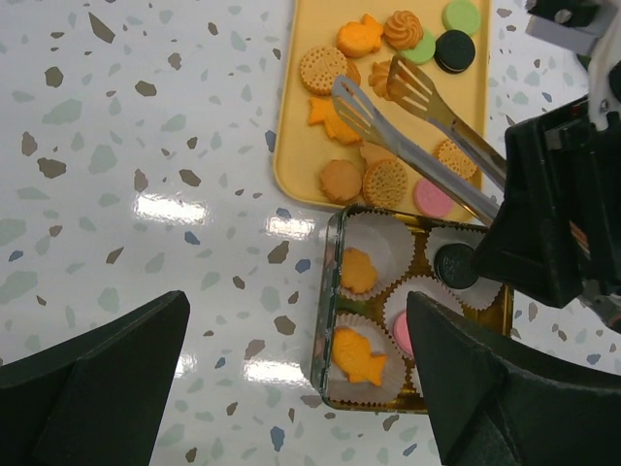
<question>Is the fish cookie at pixel 359,274 at a distance of less than 40cm from the tips of the gripper fingers? (Y/N)</question>
<answer>Y</answer>
<question>Measured only along the gripper's pointing direction, how far away from the fingertips is the yellow tray at pixel 305,149? [cm] Just the number.</question>
<answer>22.8</answer>
<question>How far is the orange cookie at pixel 322,63 displaced sideways from the gripper fingers? [cm]</question>
<answer>right: 1.6</answer>
<question>how far do I still have to push forward to be even with the orange cookie at pixel 322,63
[cm] Just the number.</question>
<answer>28.9</answer>
